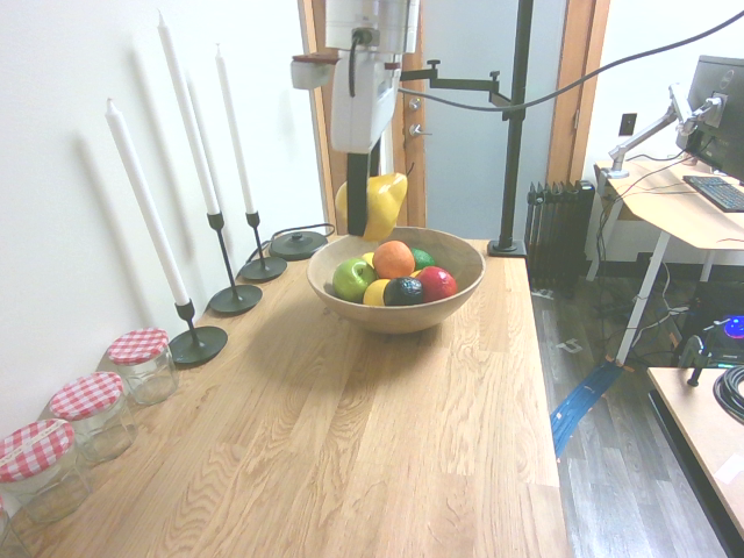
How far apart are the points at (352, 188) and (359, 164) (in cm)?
2.9
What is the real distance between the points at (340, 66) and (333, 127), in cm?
4.9
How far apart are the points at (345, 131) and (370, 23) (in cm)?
10.2
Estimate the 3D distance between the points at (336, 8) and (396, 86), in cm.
14.7
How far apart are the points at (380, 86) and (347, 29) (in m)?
0.059
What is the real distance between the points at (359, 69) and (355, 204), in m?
0.146
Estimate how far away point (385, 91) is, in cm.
48.2
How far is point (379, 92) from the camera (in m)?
0.450
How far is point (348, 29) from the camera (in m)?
0.423
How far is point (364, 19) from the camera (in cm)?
41.4
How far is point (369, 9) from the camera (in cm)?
41.0
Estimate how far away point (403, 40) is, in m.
0.432
